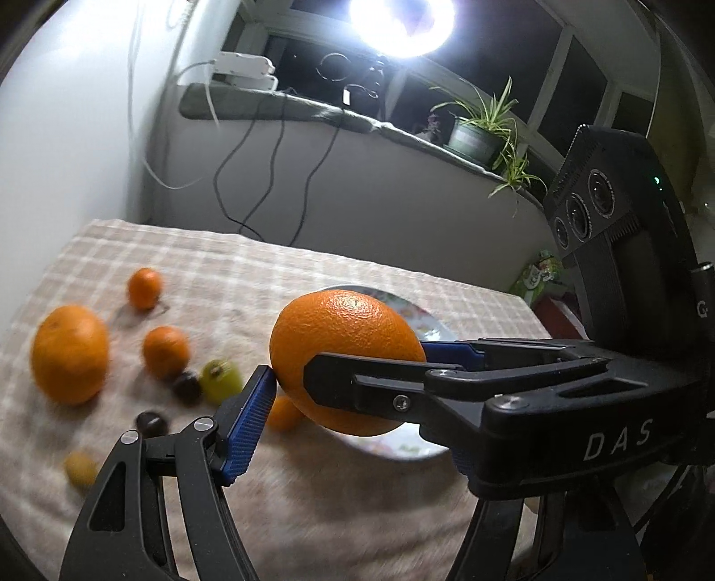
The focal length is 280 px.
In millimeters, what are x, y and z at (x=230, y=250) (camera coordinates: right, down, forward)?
(-149, -57, 309)

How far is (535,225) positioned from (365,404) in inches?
37.58

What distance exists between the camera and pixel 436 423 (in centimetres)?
6.0

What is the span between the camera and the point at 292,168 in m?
0.521

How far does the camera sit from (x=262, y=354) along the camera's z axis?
0.220 meters

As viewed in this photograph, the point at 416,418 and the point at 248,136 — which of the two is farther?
the point at 248,136

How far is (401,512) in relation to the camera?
5.71 inches

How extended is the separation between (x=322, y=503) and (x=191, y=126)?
63.9cm

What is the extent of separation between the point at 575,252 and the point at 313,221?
0.589m

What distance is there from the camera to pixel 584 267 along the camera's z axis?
0.093 meters

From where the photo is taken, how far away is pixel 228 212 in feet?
1.779

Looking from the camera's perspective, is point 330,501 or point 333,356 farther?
point 330,501

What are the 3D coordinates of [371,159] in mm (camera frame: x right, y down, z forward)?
(42, -303, 550)

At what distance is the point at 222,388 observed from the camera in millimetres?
162

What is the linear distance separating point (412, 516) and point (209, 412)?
0.161m

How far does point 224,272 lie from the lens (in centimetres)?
27.6

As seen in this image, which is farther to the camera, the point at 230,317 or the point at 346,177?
the point at 346,177

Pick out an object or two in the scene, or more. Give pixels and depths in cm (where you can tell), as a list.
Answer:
- potted plant (473,133): 59.2 cm
- bright lamp (398,26)
- checked cloth (312,491): 14.4 cm
